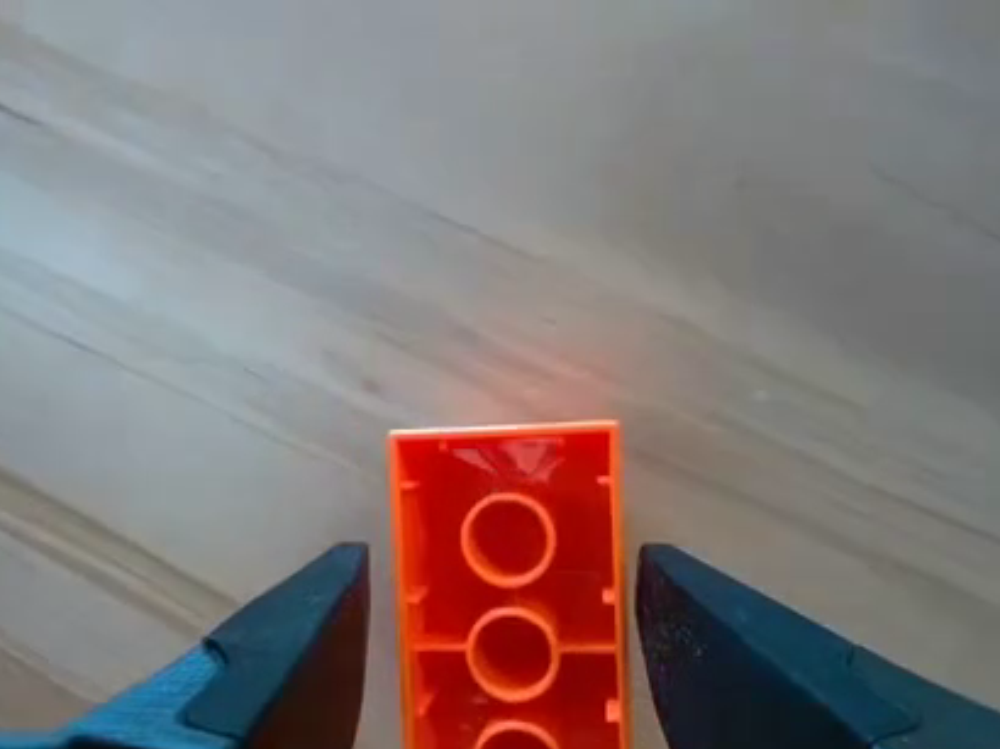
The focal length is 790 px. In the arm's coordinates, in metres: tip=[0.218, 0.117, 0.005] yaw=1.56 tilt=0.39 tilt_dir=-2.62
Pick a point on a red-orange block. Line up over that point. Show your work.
Red-orange block: at (508, 647)
Where the gripper would land: (520, 580)
Offset right in the picture: about -0.003 m
Offset up in the picture: about -0.011 m
Picture right, in the arm's axes = (cos(yaw), sin(yaw)) = (cos(1.56), sin(1.56)) = (0.011, 1.000)
Picture up, in the arm's axes = (-sin(yaw), cos(yaw)) = (-1.000, 0.011)
Move = offset right * picture right + offset up * picture up = -0.003 * (0.011, 1.000) + (-0.011) * (-1.000, 0.011) = (0.011, -0.003) m
Goal = tip + move = (0.218, 0.117) + (0.011, -0.003) = (0.229, 0.114) m
Distance to move = sqrt(0.011^2 + (-0.003)^2) = 0.011 m
Lined up before the move (within 0.02 m)? 0.011 < 0.02, so yes
